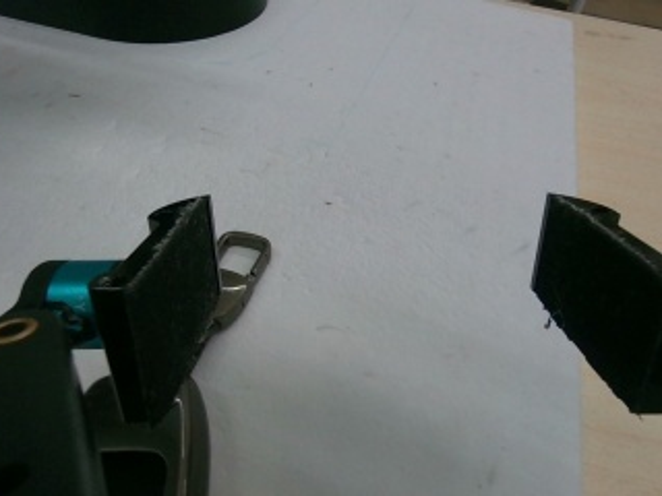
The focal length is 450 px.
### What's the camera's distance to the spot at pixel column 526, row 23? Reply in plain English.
Somewhere near 35.7 centimetres.

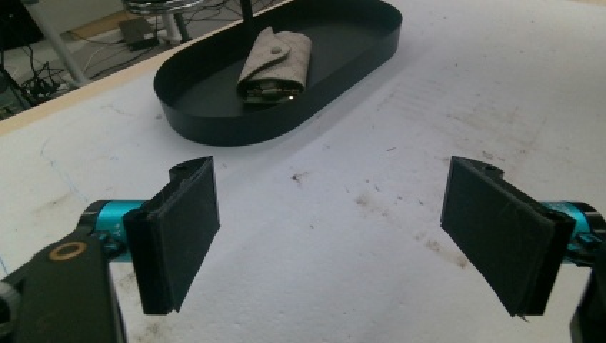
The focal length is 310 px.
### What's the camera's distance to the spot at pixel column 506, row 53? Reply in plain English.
Somewhere near 34.5 centimetres.

